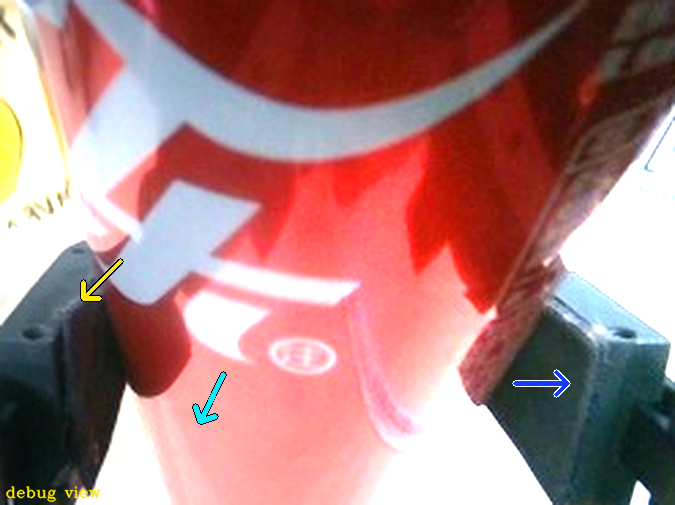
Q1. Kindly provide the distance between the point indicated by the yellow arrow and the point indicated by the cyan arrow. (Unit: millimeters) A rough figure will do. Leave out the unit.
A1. 22

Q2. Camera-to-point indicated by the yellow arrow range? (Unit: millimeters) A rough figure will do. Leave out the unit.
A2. 74

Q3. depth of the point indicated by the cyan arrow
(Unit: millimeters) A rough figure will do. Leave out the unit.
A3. 72

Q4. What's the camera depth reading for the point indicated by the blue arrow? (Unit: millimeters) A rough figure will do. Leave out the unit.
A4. 79

